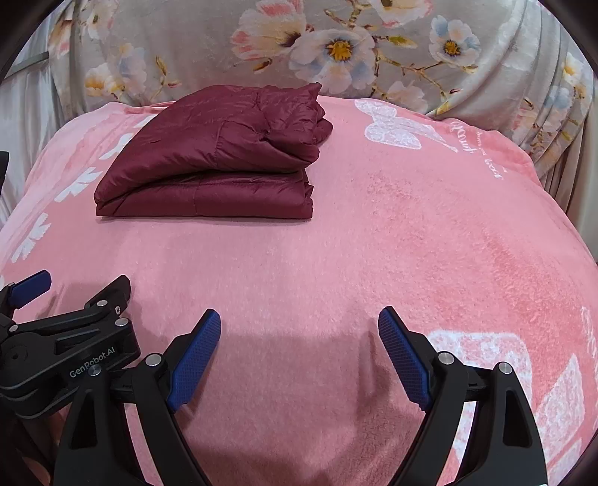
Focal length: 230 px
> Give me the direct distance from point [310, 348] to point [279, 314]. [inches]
Around 1.1 inches.
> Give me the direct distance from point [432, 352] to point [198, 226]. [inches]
Around 7.6 inches.
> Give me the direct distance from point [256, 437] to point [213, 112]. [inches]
Around 11.3 inches.
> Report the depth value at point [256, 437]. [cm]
Around 8.7 centimeters.
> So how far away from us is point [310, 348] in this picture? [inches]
Around 4.8 inches.
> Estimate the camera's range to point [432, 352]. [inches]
Around 2.9 inches.
